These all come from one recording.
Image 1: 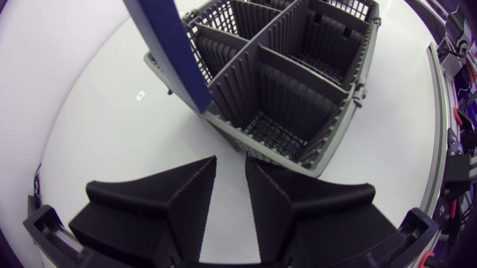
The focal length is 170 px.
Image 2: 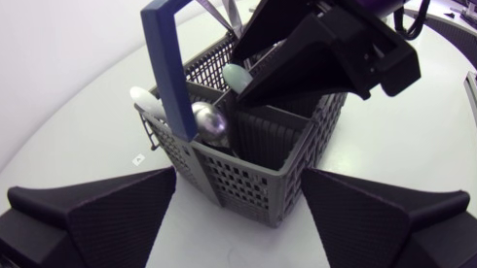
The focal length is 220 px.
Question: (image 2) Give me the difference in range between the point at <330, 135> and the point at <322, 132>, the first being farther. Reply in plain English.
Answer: Relative to the point at <322, 132>, the point at <330, 135> is further back by 67 millimeters.

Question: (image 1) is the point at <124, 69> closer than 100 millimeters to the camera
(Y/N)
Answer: N

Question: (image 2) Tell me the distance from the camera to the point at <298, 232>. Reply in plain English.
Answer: The point at <298, 232> appears at a camera distance of 204 millimeters.

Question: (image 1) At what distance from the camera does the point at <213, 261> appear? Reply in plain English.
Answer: In camera coordinates, the point at <213, 261> has a depth of 152 millimeters.

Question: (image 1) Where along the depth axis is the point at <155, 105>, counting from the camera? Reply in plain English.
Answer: From where the picture was taken, the point at <155, 105> is about 248 millimeters away.

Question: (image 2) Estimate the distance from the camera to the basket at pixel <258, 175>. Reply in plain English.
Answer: In camera coordinates, the basket at pixel <258, 175> has a depth of 132 millimeters.

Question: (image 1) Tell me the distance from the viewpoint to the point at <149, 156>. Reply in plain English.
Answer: The range from the camera to the point at <149, 156> is 219 millimeters.

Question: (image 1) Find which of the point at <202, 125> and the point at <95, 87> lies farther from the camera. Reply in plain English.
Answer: Ranking the point at <202, 125> and the point at <95, 87> by depth, the farther comes out as the point at <95, 87>.

